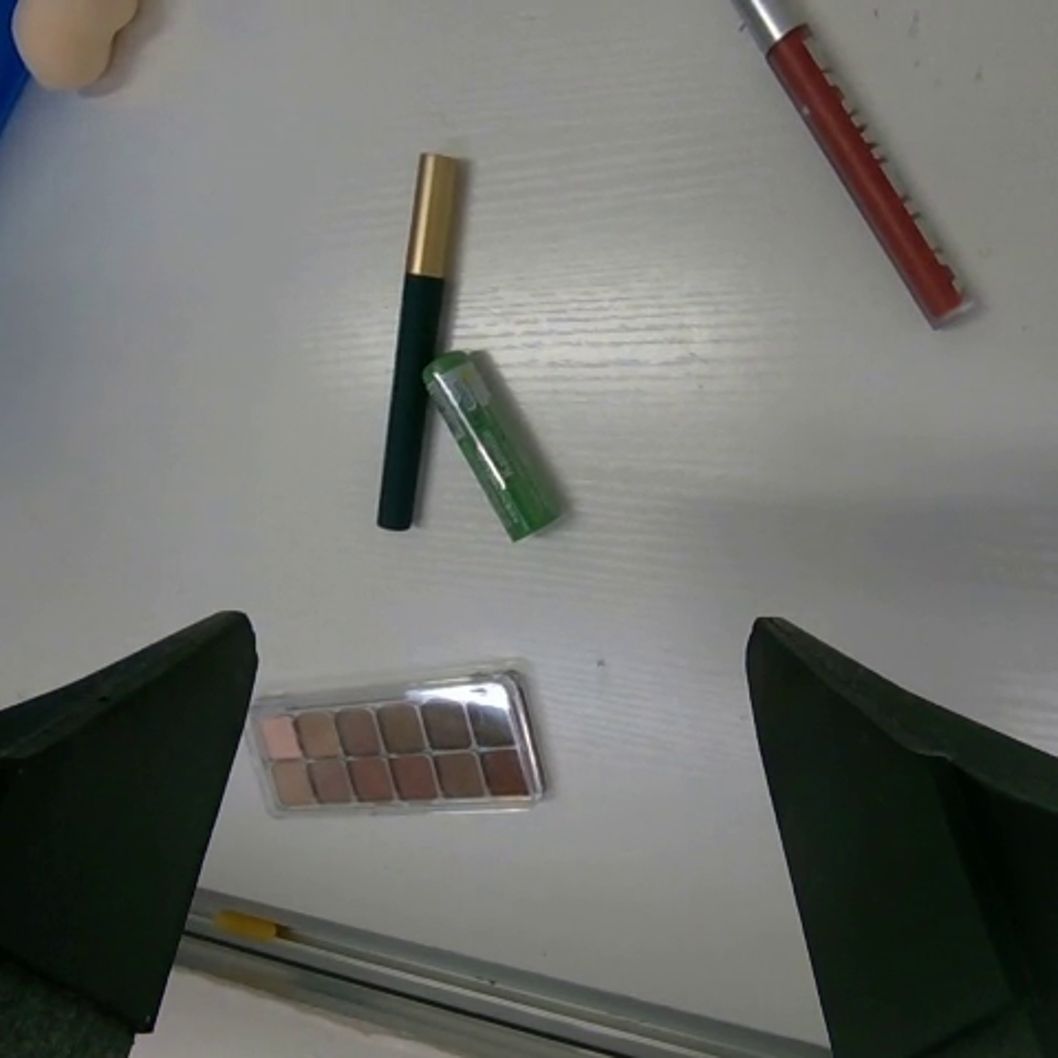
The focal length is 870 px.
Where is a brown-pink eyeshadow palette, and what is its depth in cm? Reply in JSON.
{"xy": [439, 743], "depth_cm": 33.6}
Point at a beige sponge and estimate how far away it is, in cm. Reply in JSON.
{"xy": [62, 34], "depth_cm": 31.5}
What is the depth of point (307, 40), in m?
0.306
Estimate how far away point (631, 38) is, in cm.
26.5
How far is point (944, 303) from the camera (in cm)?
23.7
